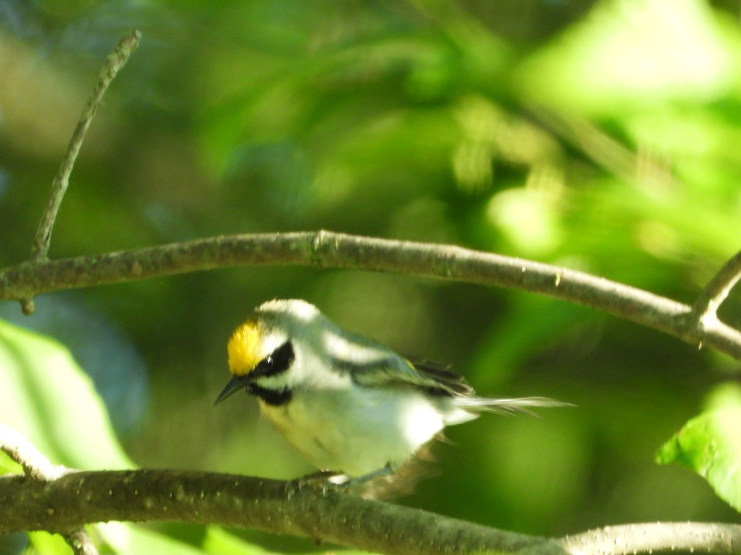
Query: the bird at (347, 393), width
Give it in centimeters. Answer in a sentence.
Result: A gripper closing on the bird at (347, 393) needs an opening of about 4.6 cm.
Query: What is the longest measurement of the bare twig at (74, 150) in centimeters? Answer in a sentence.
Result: Taking its longest dimension, the bare twig at (74, 150) measures about 7.9 cm.
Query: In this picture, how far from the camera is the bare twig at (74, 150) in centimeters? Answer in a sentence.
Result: From the lens, the bare twig at (74, 150) is about 33.5 cm away.
